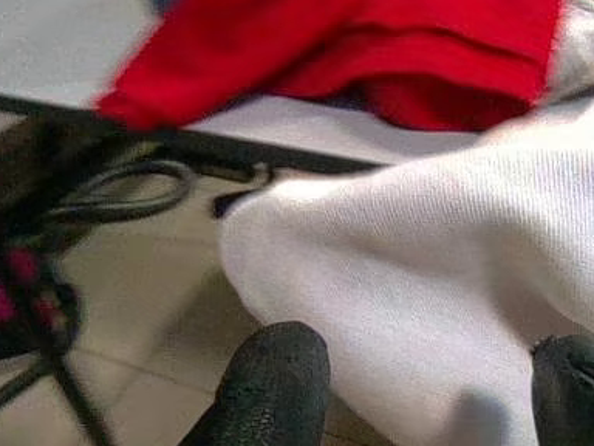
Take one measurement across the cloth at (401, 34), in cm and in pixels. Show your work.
Actual size ≈ 22.4 cm
Edges: (153, 34), (553, 34)
Apparent size = 553 - 153 = 400 px
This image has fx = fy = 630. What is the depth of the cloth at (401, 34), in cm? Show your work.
Depth = focal length · actual size / apparent size = 630 · 22.4 / 400 = 35.3 cm
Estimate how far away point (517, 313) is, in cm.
14.1
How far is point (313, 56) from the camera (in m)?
0.358
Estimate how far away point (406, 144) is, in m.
0.337
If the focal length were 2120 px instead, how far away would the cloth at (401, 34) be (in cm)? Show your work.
Depth = focal length · actual size / apparent size = 2120 · 22.4 / 400 = 118.7 cm
